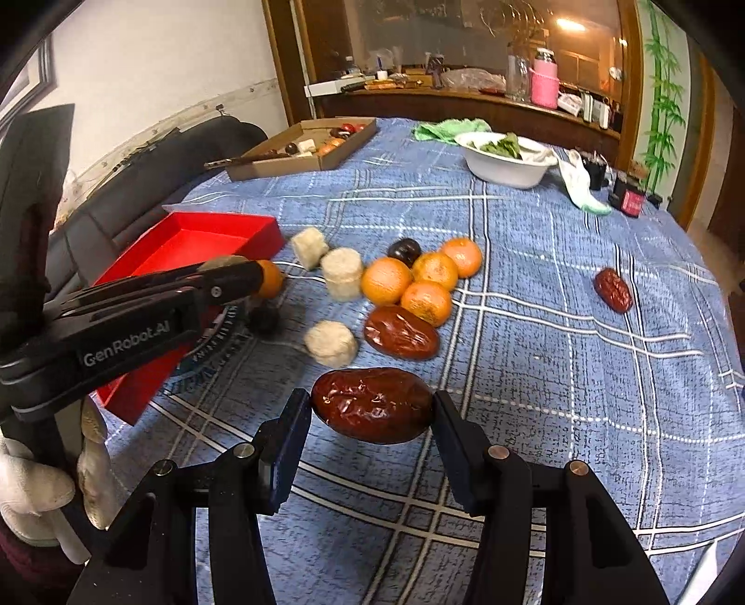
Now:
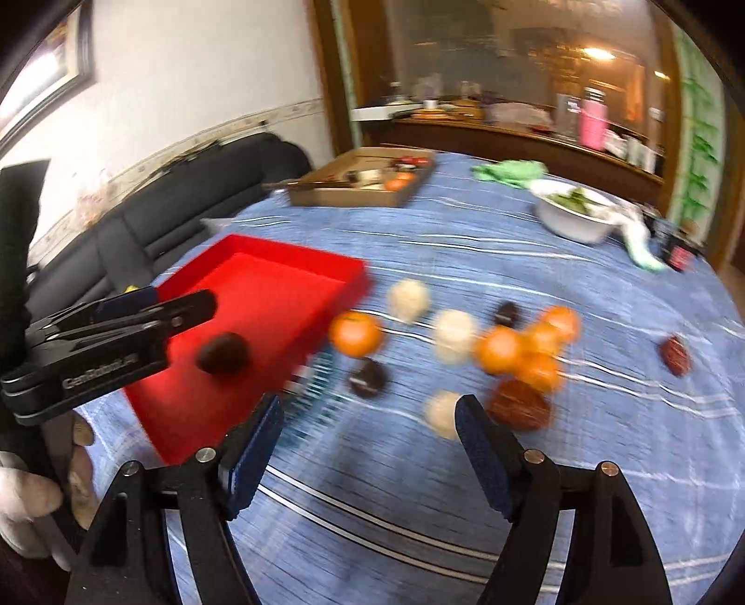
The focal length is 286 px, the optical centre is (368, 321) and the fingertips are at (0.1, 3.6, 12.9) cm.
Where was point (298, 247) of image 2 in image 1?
[223, 214]
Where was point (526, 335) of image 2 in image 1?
[417, 267]
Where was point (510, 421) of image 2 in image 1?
[385, 346]
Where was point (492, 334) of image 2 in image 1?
[373, 265]
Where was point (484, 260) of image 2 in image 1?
[395, 208]
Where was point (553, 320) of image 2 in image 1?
[451, 251]
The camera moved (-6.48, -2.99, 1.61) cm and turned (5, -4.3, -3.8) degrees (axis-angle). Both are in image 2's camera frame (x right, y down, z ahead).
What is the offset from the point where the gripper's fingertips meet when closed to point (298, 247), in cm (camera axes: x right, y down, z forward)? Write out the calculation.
Match in image 1: (223, 214)
Lens distortion: too large to triangulate
Depth by eye ≈ 29.5 cm
Right of the camera ≈ -7.5 cm
Down from the camera ≈ -7.9 cm
From the fingertips = (right, down, depth) − fingertips = (-7.5, -7.9, 29.5) − (0.1, 3.6, 12.9) = (-7.6, -11.5, 16.6) cm
Would closing now pinch that exact spot? no
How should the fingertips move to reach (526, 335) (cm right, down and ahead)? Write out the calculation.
Match in image 1: (417, 267)
Lens distortion: too large to triangulate
Depth by eye ≈ 18.5 cm
Right of the camera ≈ 11.5 cm
Down from the camera ≈ 1.0 cm
From the fingertips = (right, down, depth) − fingertips = (11.5, 1.0, 18.5) − (0.1, 3.6, 12.9) = (11.4, -2.6, 5.6) cm
Would closing now pinch that exact spot? no
